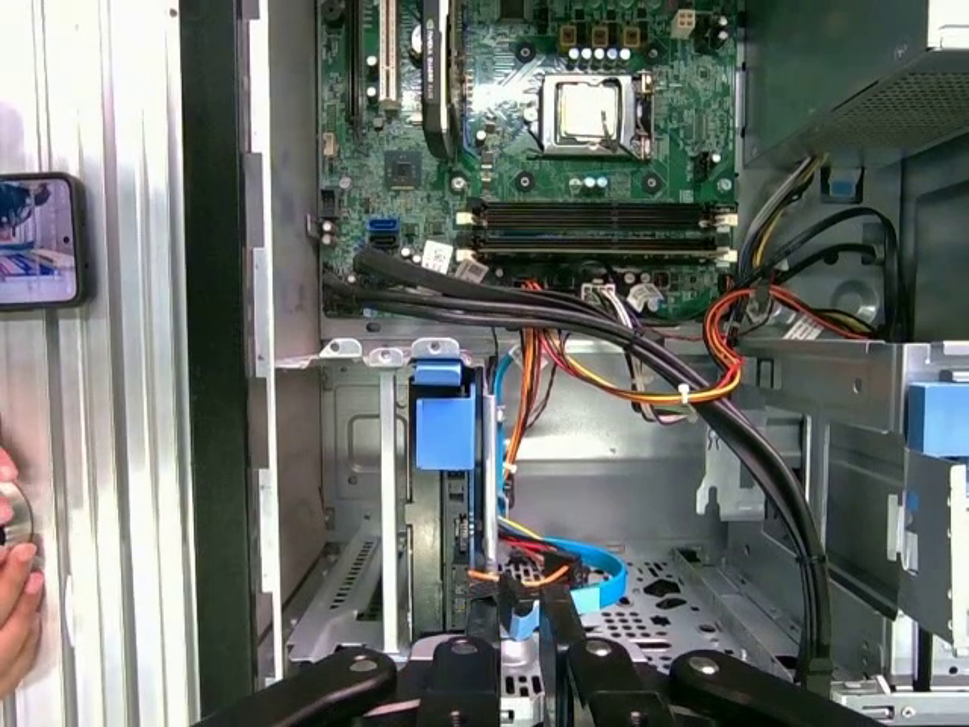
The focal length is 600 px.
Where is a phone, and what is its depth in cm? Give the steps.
Pixel: (41, 205)
Edge pixels: (43, 173), (43, 306)
Size in pixels = 306 - 173 = 133 px
Physical size ~ 7.9 cm
Distance = focal length * physical size / size in pixels = 600 * 7.9 / 133 = 35.6 cm
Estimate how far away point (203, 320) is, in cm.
19.8
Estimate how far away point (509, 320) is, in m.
0.29
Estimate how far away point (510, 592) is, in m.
0.18
